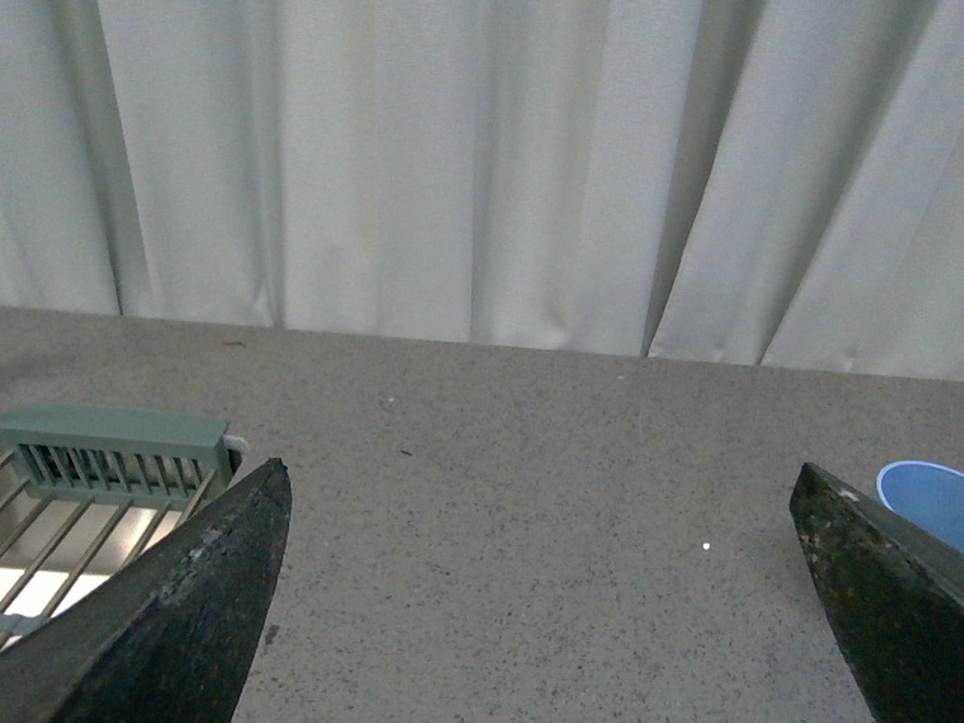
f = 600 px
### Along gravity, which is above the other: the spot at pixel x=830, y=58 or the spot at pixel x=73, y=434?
spot at pixel x=830, y=58

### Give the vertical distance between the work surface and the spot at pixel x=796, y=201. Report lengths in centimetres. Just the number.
17.8

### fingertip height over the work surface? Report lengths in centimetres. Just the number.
27.2

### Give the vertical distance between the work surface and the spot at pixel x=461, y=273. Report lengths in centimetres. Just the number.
8.1

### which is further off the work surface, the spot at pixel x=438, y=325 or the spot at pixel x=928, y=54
spot at pixel x=928, y=54

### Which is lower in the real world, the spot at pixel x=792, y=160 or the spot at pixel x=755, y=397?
spot at pixel x=755, y=397

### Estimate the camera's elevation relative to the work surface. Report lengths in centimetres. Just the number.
34.4

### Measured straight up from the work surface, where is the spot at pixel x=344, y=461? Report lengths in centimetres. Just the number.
0.0

